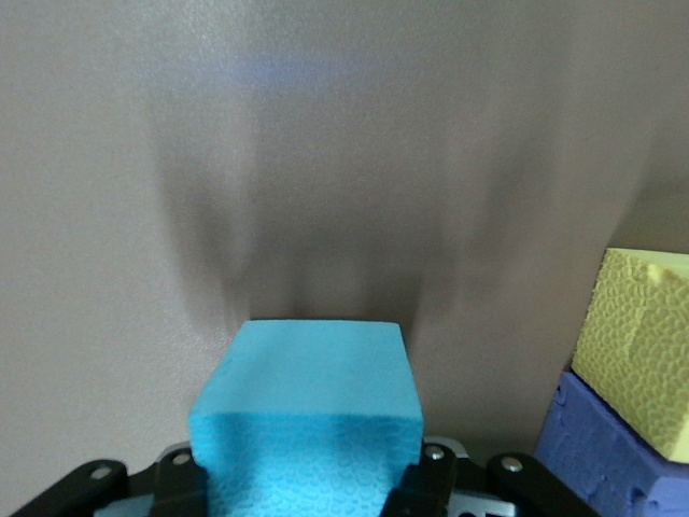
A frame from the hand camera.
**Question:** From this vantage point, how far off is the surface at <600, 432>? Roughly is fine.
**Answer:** 0.16 meters.

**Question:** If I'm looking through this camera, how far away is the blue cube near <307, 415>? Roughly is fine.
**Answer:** 0.10 meters.

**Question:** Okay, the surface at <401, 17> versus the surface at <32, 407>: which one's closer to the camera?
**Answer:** The surface at <401, 17>.

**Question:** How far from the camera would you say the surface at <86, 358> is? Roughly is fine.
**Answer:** 0.17 meters.

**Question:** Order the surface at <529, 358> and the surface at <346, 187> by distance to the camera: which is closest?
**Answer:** The surface at <346, 187>.

